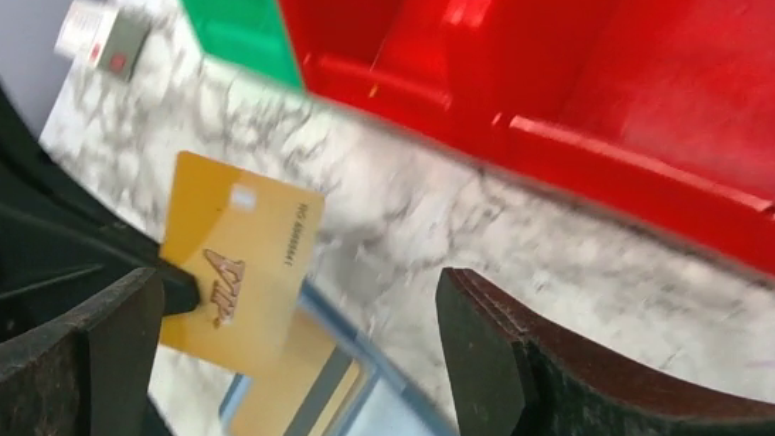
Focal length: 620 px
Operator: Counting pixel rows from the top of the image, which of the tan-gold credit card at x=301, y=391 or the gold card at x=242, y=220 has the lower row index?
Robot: the gold card
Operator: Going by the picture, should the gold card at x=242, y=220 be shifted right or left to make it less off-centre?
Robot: right
